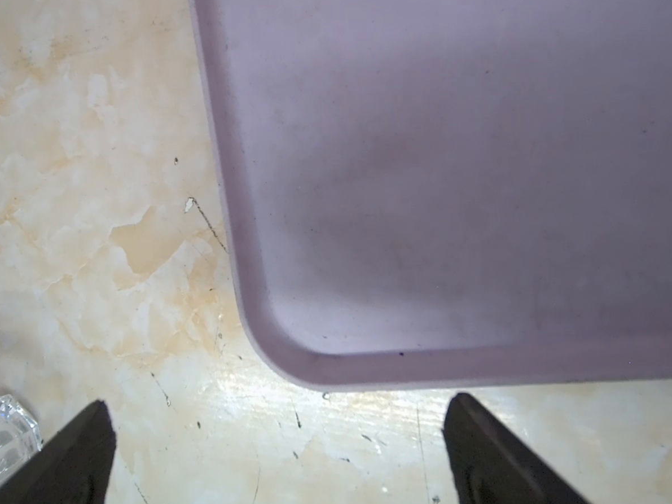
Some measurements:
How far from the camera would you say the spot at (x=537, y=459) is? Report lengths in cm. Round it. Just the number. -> 8
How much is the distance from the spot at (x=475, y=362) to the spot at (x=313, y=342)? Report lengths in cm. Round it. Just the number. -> 6
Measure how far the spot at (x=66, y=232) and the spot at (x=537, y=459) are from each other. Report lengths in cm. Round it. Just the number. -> 21
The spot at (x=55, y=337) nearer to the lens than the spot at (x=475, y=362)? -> No.
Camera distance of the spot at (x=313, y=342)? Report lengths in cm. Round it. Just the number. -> 17
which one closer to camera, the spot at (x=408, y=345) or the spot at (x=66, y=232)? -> spot at (x=408, y=345)
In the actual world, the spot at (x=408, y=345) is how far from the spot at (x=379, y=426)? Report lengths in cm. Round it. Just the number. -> 4
